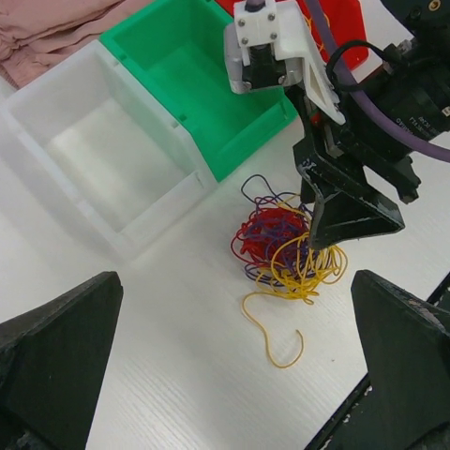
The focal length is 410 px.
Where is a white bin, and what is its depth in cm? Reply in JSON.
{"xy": [113, 149], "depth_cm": 44.8}
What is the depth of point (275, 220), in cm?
39.2
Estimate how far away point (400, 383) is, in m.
0.104
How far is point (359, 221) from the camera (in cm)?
28.2
